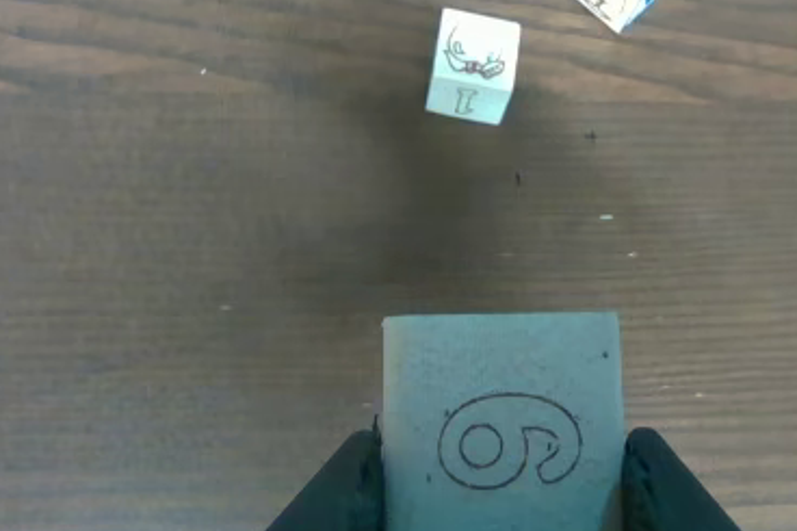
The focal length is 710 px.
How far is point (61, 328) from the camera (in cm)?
22.6
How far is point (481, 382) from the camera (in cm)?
8.5
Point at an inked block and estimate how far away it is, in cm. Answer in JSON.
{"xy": [477, 37], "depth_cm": 26.1}
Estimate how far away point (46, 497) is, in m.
0.209
